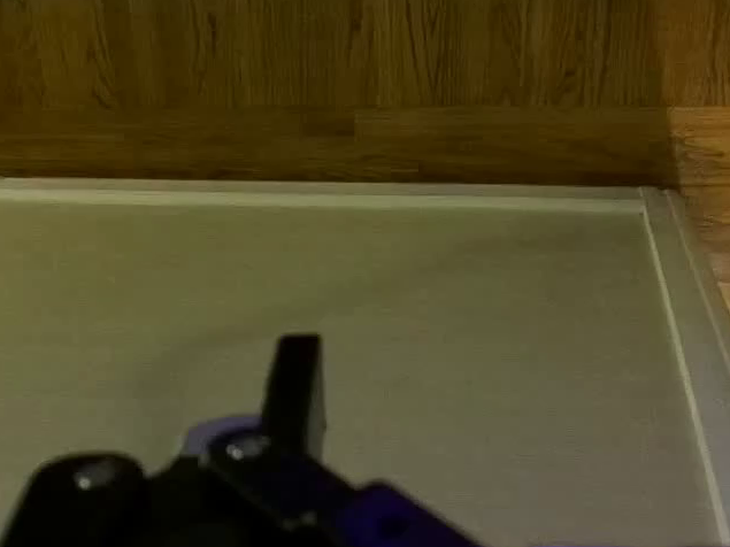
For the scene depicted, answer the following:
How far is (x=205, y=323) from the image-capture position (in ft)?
3.37

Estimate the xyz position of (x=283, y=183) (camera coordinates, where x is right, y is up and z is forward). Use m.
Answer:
(-0.159, 0.176, 1.668)

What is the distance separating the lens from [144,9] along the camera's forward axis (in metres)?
1.64

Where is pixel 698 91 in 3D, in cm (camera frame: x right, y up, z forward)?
(56.5, 30.8, 141.9)

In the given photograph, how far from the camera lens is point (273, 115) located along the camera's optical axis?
164.3 cm

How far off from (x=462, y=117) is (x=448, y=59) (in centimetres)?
10.6

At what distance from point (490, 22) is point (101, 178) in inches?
34.13

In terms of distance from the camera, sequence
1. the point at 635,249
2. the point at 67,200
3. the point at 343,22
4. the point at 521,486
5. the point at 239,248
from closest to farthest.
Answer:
the point at 521,486
the point at 635,249
the point at 239,248
the point at 343,22
the point at 67,200

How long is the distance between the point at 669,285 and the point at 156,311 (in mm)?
638

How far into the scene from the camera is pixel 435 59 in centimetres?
152.1

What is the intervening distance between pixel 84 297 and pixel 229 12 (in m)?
0.70

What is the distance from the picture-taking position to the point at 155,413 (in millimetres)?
807

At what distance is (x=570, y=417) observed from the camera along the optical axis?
29.26 inches

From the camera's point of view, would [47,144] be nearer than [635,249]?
No

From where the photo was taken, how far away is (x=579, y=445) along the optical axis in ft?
2.28

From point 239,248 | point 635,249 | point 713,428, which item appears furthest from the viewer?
point 239,248

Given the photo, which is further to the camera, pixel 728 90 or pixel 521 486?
pixel 728 90

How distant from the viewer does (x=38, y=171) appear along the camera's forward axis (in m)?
1.83

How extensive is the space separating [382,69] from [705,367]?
3.057 ft

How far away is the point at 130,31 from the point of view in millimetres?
1667

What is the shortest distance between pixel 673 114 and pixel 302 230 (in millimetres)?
666

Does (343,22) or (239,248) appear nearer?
(239,248)

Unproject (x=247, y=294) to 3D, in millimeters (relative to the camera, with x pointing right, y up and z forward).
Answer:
(-154, -29, 1117)
